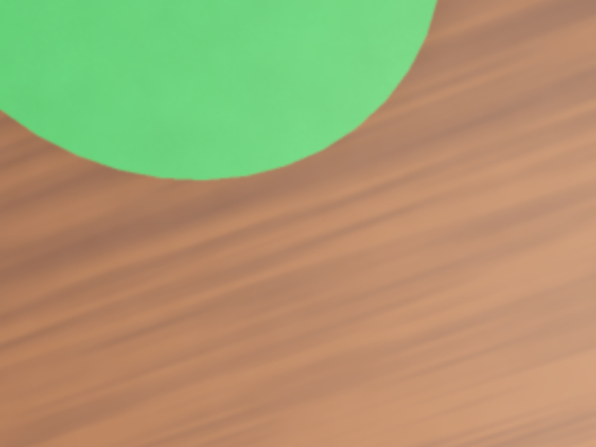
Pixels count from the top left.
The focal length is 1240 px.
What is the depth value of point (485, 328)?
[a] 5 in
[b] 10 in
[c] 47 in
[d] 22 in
b
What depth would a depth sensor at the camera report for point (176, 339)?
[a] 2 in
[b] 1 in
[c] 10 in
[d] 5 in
c
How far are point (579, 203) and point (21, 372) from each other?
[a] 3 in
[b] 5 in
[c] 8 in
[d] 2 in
b
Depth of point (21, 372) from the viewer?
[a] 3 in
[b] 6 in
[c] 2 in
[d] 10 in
d
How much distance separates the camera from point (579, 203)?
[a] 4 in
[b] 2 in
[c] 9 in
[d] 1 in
c
